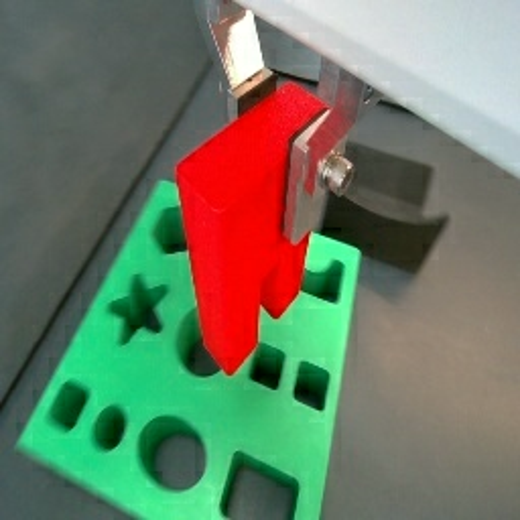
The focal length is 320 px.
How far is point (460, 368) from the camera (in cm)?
32.3
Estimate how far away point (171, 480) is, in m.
0.28
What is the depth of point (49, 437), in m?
0.25
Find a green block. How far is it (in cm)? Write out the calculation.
Position in the image: (135, 380)
Edge pixels: (82, 324), (333, 413)
Size in the image = √((333 − 82)² + (413 − 324)²) = 266 px
Real size ≈ 22.9 cm
Depth = focal length × real size ÷ size in the image = 320 × 22.9 ÷ 266 = 27.5 cm
